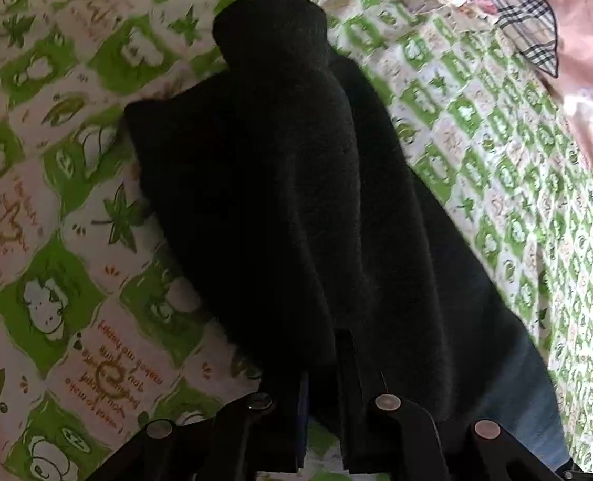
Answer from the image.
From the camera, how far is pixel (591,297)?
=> 0.341 m
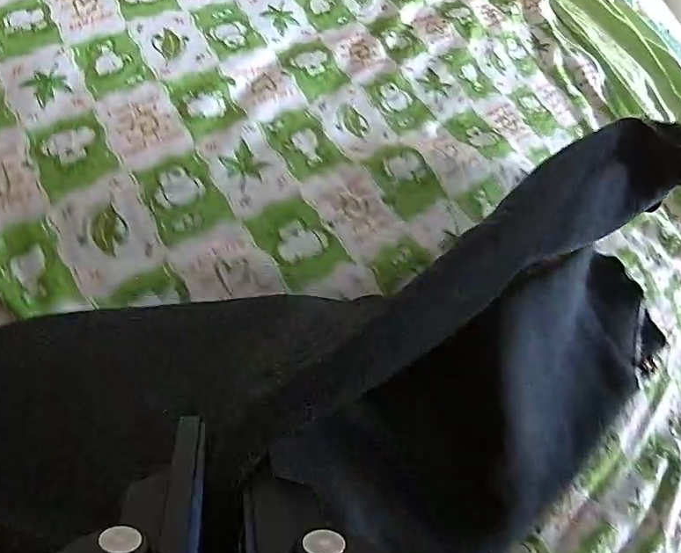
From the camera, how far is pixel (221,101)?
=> 0.281 m
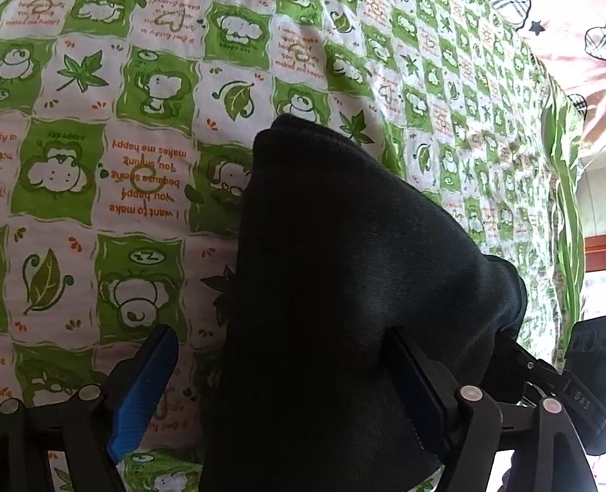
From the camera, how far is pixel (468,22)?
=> 0.300 m
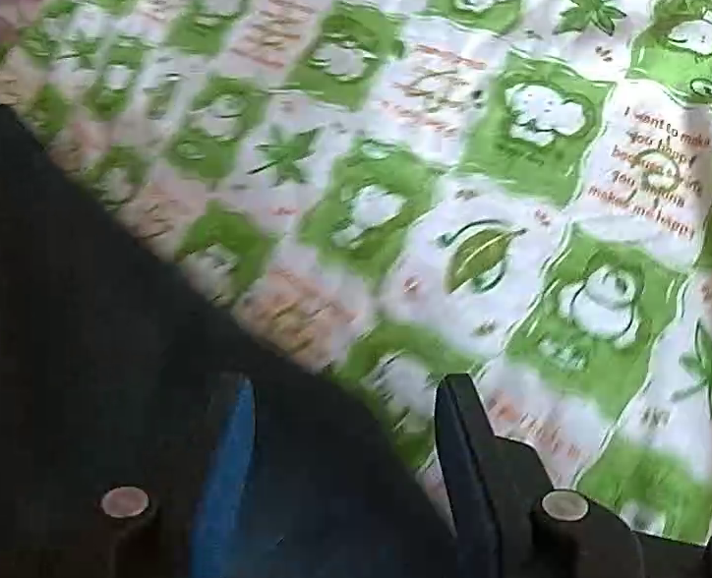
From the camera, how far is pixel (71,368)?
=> 0.184 m
